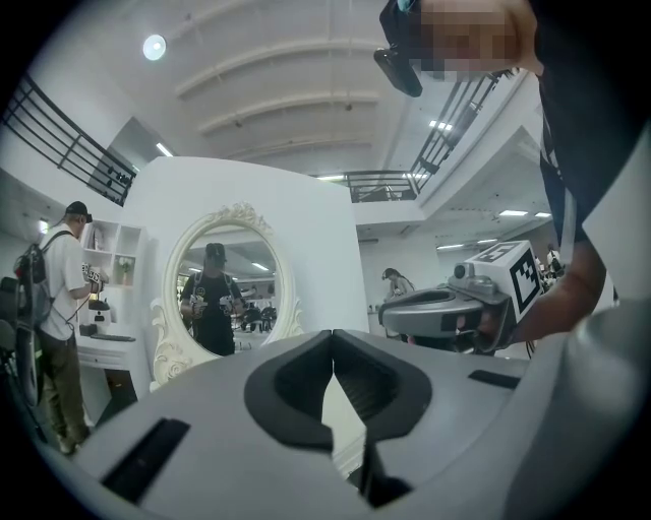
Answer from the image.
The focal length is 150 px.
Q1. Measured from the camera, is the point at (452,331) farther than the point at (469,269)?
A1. No

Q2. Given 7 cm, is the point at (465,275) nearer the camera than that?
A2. No

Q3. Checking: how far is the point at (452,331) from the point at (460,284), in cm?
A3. 8 cm

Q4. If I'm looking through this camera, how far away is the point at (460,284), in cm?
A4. 14 cm

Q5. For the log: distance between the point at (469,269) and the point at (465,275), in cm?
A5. 1 cm

